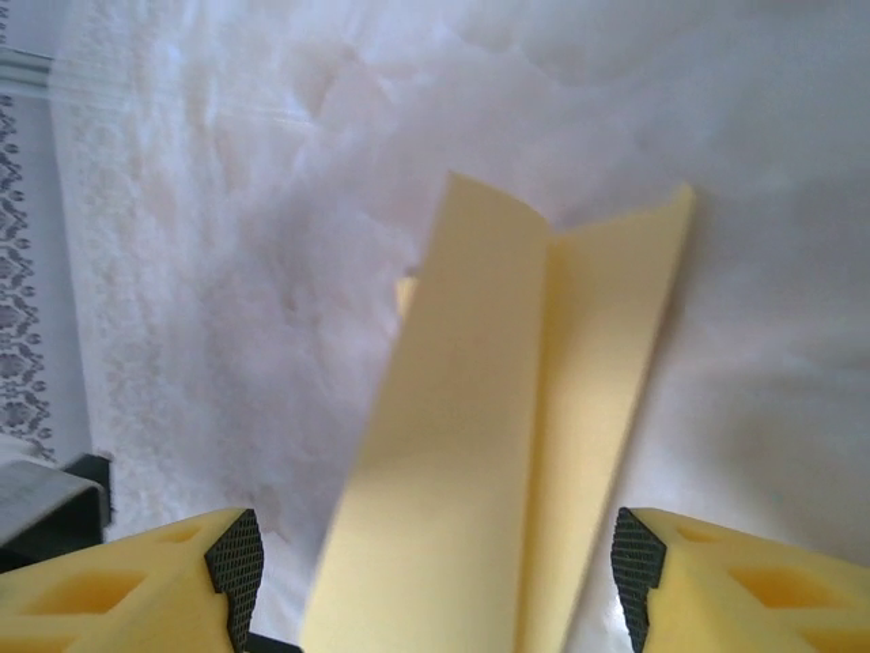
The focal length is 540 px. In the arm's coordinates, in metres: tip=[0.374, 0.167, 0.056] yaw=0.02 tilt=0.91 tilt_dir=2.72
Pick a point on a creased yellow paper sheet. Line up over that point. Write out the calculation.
Creased yellow paper sheet: at (422, 565)
Going straight down, the gripper lands at: (574, 477)
Gap right in the image ≈ -0.014 m
Gap up in the image ≈ -0.015 m
Image right, in the arm's axes = (cos(yaw), sin(yaw)) = (cos(0.02), sin(0.02)) = (1.000, 0.020)
Image up, in the arm's axes = (-sin(yaw), cos(yaw)) = (-0.020, 1.000)
Move = gap right × image right + gap up × image up = -0.014 × (1.000, 0.020) + (-0.015) × (-0.020, 1.000) = (-0.014, -0.015) m
Goal = tip + move = (0.374, 0.167) + (-0.014, -0.015) = (0.360, 0.152) m
Distance to move = √((-0.014)² + (-0.015)²) = 0.021 m
Lined up before the move (within 0.02 m)? 0.021 ≥ 0.02, so no
